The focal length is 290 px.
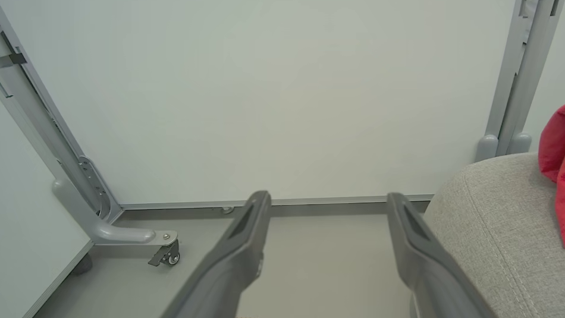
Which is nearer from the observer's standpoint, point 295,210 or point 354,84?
point 354,84

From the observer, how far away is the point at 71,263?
70.1 centimetres

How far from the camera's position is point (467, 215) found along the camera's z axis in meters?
0.30

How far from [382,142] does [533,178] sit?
36.1 cm

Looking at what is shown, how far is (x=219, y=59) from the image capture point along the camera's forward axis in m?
0.61

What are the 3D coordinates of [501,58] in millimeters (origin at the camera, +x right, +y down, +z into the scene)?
(413, -192, 510)

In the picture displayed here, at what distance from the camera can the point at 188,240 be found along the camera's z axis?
82.2cm

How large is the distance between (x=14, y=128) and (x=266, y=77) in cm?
49.9

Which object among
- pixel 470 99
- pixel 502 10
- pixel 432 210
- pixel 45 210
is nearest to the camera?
pixel 432 210

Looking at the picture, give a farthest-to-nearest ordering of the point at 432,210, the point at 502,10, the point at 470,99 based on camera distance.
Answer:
the point at 470,99
the point at 502,10
the point at 432,210

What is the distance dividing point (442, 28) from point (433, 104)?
14.5cm

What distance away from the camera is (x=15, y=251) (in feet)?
1.94

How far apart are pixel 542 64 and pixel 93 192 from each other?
1.10 metres

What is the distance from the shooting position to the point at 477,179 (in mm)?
331

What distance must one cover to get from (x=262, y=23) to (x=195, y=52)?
15.0 cm

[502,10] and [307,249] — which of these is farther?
[307,249]

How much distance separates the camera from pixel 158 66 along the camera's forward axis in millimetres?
642

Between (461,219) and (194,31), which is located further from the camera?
(194,31)

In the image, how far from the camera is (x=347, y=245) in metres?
0.69

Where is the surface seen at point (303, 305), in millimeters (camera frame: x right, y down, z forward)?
(44, 305, 585)

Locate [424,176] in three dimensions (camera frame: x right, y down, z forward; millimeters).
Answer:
(343, 43, 667)

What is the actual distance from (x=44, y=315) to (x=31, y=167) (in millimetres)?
353

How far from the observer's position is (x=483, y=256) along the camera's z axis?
25.6cm
